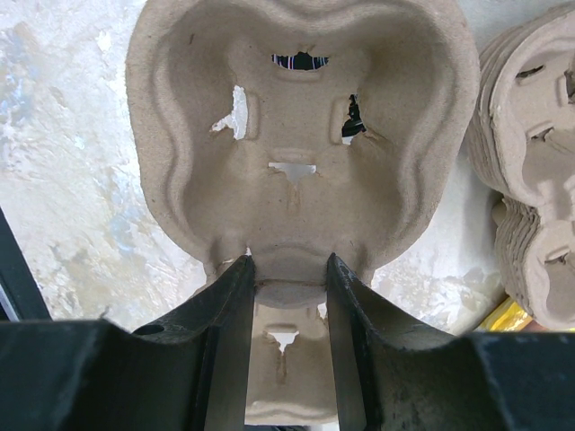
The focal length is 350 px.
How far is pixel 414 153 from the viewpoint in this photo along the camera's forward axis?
0.12 metres

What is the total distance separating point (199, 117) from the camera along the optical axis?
0.387 feet

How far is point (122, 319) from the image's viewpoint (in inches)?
12.01

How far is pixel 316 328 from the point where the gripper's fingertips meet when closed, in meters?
0.08

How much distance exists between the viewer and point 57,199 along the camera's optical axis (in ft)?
0.85

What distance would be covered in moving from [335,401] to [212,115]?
0.16 meters

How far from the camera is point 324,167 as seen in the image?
0.16 metres

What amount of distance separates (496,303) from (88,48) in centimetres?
39.2

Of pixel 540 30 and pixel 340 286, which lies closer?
pixel 340 286

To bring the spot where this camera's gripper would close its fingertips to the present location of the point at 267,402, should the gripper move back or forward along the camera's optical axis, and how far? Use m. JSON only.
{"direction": "forward", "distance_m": 0.043}

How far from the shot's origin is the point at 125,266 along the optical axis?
286 mm

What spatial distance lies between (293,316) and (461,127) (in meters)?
0.14

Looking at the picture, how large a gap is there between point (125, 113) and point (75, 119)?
0.03 meters

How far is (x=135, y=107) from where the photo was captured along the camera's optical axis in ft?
0.34

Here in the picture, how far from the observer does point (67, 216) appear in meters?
0.27

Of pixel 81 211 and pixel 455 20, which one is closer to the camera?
pixel 455 20

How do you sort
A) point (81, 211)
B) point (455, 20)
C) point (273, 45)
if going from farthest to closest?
point (81, 211)
point (273, 45)
point (455, 20)

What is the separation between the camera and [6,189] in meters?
0.26

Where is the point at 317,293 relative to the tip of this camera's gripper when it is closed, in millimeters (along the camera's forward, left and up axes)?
(1, -11, -13)

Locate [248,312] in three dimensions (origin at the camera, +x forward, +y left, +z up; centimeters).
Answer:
(12.1, 1.6, -3.1)

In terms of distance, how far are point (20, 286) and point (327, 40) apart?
314 mm

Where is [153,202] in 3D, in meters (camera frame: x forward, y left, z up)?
(0.119, 0.048, 0.006)

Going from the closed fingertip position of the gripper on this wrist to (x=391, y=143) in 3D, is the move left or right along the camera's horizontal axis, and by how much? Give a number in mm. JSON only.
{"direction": "right", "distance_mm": 36}

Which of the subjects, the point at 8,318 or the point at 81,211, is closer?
the point at 81,211

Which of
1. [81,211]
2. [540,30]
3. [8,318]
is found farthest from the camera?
[8,318]

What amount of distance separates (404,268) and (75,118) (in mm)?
280

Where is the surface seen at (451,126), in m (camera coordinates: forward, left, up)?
(0.110, -0.049, 0.030)
